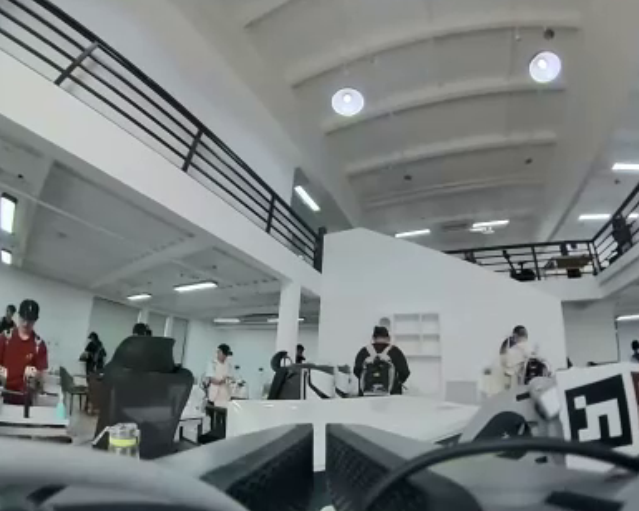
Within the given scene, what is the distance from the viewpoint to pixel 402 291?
156.12 inches

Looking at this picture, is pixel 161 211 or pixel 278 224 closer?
pixel 161 211

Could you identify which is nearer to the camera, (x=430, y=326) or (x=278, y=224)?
(x=430, y=326)

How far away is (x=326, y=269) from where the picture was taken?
192.62 inches

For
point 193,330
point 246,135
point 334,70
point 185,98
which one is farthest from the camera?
point 193,330

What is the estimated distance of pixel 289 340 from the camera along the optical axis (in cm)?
369.0

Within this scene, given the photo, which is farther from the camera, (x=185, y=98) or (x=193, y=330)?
(x=193, y=330)

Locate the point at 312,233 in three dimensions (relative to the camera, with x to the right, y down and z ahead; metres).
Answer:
(-0.135, -0.468, 5.217)

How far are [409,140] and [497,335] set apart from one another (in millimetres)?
4788

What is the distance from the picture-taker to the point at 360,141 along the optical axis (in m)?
6.038

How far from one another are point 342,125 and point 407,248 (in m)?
3.374

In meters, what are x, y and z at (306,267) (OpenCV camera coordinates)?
(-0.231, 0.214, 4.374)

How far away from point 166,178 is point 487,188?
24.840ft

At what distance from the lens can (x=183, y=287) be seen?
456.5 cm

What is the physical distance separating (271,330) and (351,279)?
379.0 cm

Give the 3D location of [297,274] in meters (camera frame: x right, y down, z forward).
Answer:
(-0.355, 0.310, 4.114)

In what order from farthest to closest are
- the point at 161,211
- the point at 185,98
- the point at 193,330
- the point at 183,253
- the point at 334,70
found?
the point at 193,330, the point at 334,70, the point at 183,253, the point at 185,98, the point at 161,211

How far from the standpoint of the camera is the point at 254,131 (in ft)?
13.386

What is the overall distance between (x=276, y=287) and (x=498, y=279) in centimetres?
391.9

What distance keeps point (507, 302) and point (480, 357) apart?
0.939 meters

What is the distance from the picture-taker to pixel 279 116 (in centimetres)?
442.6

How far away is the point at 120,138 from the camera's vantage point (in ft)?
5.963

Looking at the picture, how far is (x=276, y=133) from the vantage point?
4.458 meters
